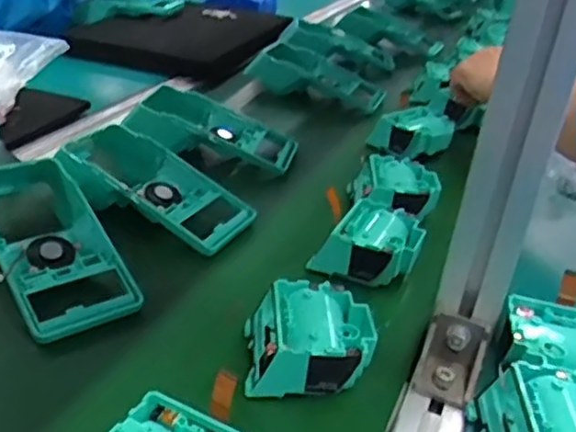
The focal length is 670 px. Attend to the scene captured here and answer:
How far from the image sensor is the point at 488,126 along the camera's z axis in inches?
15.54

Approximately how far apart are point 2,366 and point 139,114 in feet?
0.950

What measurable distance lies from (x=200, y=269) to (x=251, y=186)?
18.3 cm

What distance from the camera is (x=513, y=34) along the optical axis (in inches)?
14.03

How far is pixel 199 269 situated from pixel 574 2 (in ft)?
1.115

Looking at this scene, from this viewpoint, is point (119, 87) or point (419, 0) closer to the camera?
point (119, 87)

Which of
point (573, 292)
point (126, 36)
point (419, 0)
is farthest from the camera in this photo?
point (419, 0)

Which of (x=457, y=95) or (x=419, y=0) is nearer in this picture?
(x=457, y=95)

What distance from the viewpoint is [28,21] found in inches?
41.72

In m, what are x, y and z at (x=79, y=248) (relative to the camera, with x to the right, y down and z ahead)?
(-0.162, 0.025, 0.510)

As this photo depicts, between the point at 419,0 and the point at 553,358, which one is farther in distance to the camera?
the point at 419,0

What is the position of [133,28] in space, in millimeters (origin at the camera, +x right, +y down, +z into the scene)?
(-267, -325, 1143)

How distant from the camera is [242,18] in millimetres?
1225

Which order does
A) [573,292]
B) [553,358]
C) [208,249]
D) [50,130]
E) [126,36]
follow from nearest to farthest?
[553,358]
[573,292]
[208,249]
[50,130]
[126,36]

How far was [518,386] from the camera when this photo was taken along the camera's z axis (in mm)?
388

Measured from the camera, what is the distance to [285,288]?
458 mm

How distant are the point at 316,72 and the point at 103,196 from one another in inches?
17.39

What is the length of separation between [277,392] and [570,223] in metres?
0.386

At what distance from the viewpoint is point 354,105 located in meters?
0.903

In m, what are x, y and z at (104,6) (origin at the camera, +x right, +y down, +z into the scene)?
(-0.313, -0.356, 1.121)

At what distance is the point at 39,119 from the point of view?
2.433 feet

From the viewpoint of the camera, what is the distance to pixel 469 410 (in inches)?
16.20

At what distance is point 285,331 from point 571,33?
23.3 cm
